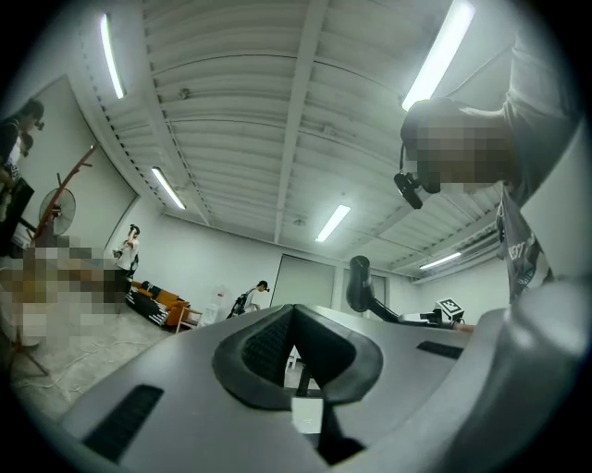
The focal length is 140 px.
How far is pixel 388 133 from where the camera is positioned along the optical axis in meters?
1.06

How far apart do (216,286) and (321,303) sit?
8.423 ft

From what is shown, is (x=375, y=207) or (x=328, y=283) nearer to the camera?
(x=375, y=207)

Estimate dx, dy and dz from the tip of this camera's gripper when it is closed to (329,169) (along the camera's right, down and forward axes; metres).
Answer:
(0.457, -0.914, 1.532)

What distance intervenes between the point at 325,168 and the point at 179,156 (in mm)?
2307

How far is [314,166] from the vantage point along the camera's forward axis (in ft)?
5.43

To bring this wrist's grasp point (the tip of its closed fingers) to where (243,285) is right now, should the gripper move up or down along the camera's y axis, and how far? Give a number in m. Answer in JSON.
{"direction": "down", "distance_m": 1.099}

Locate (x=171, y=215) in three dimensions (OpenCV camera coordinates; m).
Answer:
(-3.603, -0.638, 3.361)

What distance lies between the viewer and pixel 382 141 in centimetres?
115.8

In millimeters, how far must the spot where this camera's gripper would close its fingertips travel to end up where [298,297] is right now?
3548

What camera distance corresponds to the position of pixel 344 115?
1.05 meters

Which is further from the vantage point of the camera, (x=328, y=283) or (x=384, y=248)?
(x=328, y=283)

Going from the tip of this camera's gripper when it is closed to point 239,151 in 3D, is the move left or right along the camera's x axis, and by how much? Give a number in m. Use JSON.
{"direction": "left", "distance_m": 0.722}

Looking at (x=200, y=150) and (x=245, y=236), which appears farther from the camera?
(x=245, y=236)

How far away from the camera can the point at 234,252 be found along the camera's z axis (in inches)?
134.87

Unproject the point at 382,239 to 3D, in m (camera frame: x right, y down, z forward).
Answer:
(1.735, 0.051, 2.447)

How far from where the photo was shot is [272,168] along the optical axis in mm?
1807

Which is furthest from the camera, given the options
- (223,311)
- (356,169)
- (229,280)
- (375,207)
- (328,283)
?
(328,283)

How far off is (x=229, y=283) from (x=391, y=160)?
3778mm

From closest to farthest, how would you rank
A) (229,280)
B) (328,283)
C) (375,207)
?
(375,207) < (229,280) < (328,283)

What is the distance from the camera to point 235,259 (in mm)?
3363

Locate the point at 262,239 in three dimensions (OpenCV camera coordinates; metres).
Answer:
(-0.792, 0.068, 3.533)

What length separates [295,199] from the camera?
7.461 ft

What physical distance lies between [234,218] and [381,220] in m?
3.18

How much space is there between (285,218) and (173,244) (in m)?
3.17

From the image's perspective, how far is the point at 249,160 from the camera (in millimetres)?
1733

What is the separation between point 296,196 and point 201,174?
173.0 cm
